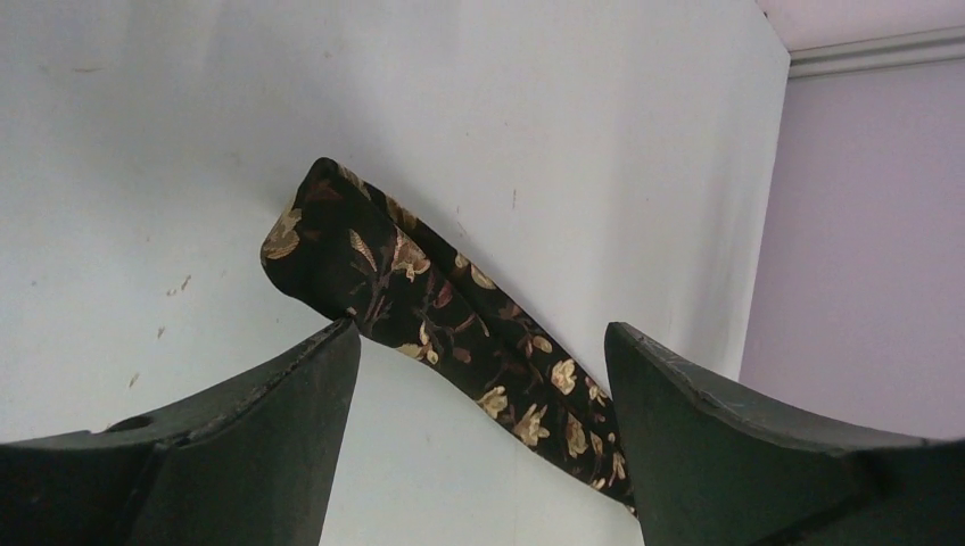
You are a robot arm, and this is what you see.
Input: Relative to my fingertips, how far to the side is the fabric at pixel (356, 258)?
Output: 4.1 centimeters to the left
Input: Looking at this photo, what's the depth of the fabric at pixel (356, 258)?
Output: 16.4 centimeters
